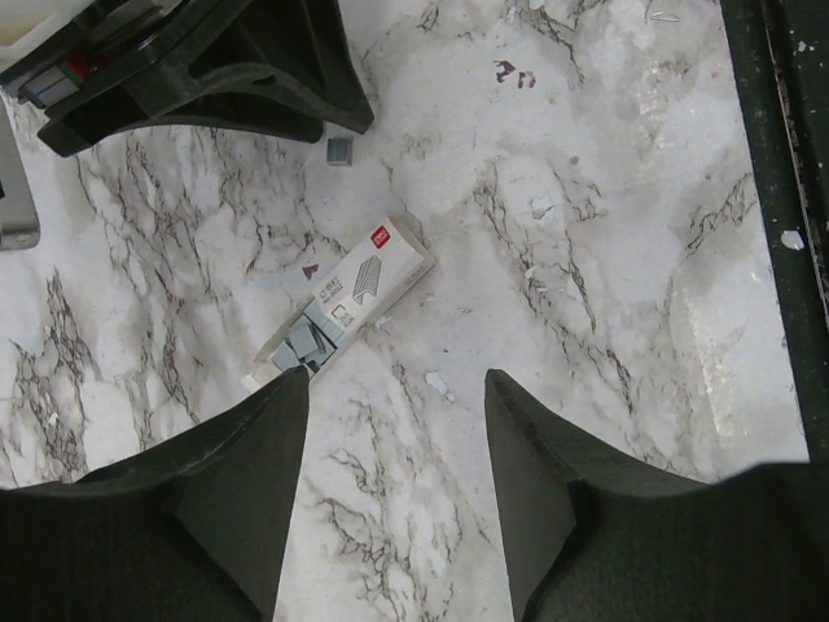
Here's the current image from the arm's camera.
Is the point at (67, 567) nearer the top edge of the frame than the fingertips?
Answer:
no
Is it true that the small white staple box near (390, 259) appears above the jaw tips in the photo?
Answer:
yes
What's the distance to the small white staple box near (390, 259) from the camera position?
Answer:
roughly 230 mm
